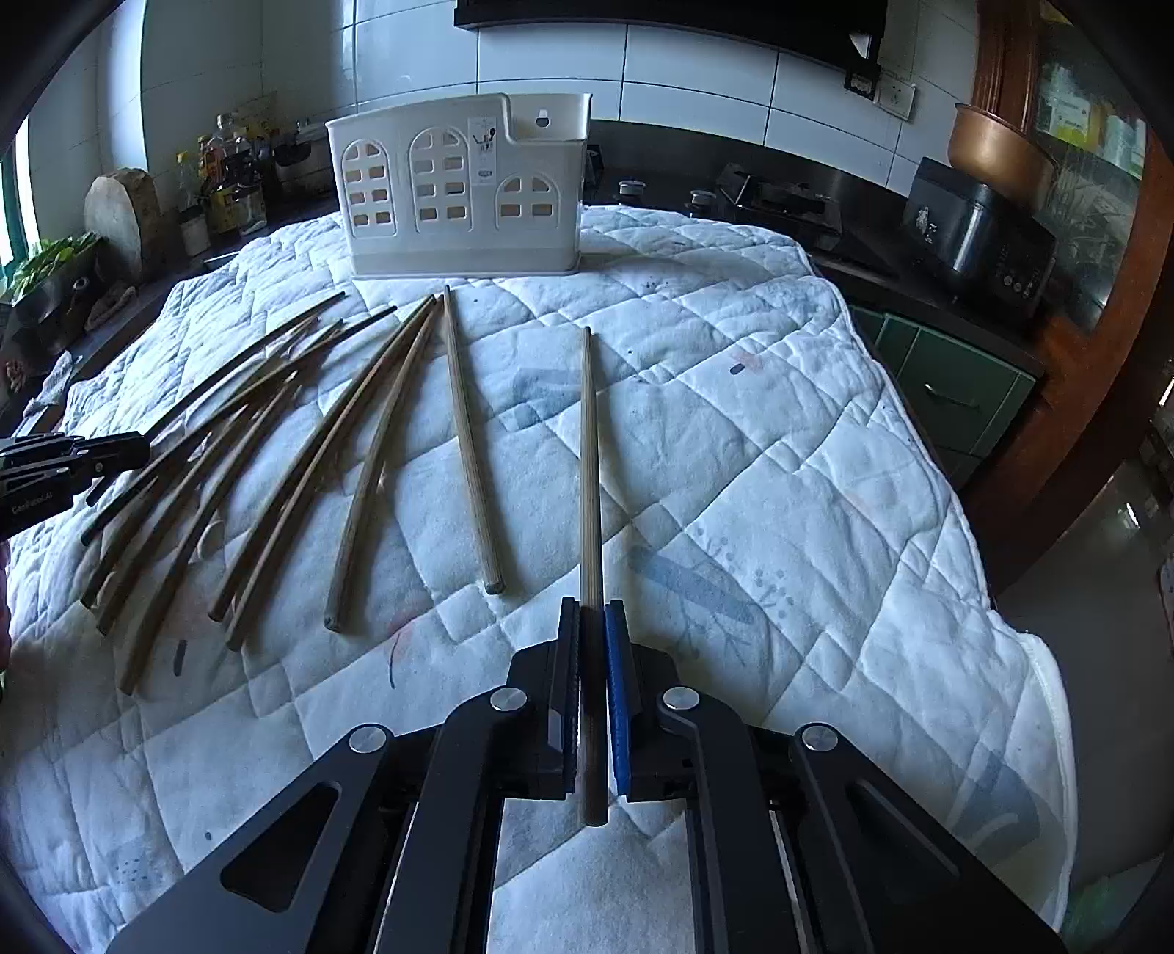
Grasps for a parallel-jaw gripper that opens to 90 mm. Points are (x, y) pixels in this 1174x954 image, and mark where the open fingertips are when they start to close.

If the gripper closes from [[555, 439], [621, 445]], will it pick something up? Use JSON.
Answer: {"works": true}

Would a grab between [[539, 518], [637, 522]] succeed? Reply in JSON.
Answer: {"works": true}

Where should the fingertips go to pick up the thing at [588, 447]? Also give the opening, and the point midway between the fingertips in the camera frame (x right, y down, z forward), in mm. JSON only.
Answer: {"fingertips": [[540, 464], [637, 469]], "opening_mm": 38, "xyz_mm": [2, -13, 178]}

